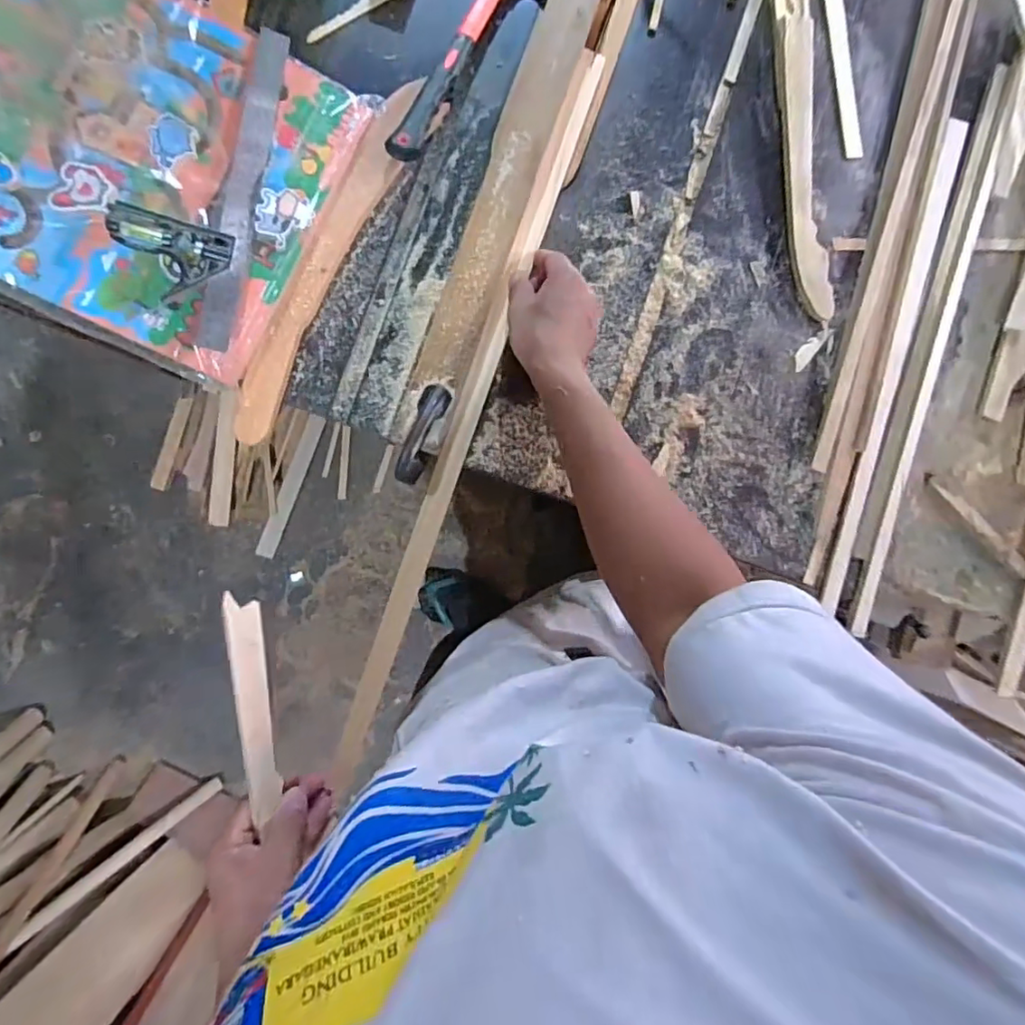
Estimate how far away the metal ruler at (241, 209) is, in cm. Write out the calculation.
Opposite edges: (269, 31), (209, 350)
Real span ≈ 29.2 cm
Apparent span = sqrt((269 - 209)^2 + (350 - 31)^2) = 325 px
Focal length ≈ 570 px
Distance from the camera = focal length * real span / apparent span = 570 * 29.2 / 325 = 51.2 cm
